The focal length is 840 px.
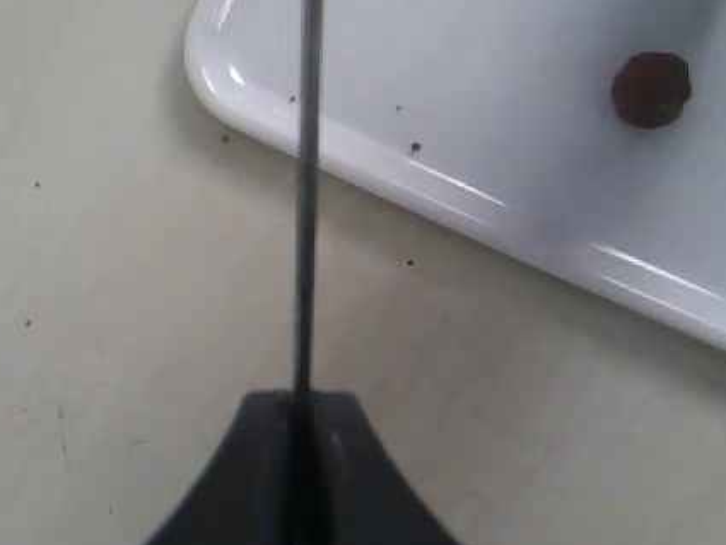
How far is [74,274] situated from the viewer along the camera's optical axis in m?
0.305

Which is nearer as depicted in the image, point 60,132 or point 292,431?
point 292,431

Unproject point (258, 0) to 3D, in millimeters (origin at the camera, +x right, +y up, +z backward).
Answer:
(-39, 102, -308)

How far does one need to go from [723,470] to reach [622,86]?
0.134 meters

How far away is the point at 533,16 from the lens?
30.6cm

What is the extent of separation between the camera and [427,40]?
30.7 cm

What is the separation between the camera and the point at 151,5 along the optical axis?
12.19 inches

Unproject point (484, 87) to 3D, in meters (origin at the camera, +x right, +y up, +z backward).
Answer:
(0.044, 0.067, -0.306)

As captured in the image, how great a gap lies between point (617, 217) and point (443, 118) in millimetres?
70

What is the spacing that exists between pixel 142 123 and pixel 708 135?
0.664 feet

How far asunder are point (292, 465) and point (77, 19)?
10.25 inches

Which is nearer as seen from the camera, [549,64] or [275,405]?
[275,405]

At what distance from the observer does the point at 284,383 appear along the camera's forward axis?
0.993ft

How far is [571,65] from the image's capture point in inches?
12.03

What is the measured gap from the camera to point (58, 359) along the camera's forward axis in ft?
0.996

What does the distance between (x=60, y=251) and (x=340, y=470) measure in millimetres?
240

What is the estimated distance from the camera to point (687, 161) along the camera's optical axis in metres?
0.304

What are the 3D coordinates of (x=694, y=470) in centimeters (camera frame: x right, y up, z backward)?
(11.1, -6.6, -30.0)

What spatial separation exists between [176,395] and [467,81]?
155mm

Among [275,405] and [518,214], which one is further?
[518,214]

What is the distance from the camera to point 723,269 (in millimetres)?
302
